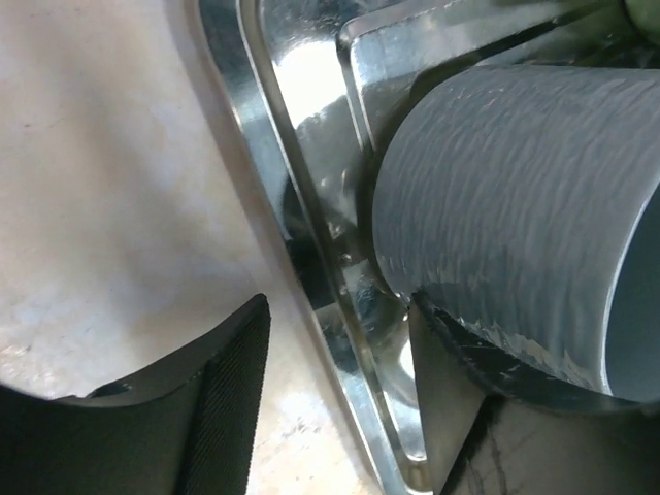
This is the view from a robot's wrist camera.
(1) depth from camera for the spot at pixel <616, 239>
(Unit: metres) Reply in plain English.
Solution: The spot at pixel <616, 239> appears at a camera distance of 0.088 metres.
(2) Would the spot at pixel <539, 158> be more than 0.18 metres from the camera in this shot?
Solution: no
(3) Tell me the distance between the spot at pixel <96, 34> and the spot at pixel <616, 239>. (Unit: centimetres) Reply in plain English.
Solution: The estimated distance from the spot at pixel <616, 239> to the spot at pixel <96, 34> is 12.9 centimetres.
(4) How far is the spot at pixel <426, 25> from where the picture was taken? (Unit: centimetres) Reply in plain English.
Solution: The spot at pixel <426, 25> appears at a camera distance of 15.0 centimetres.
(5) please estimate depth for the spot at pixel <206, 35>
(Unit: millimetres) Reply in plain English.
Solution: Measured from the camera, the spot at pixel <206, 35> is 123 millimetres away.
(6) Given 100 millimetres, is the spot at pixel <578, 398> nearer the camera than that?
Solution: yes
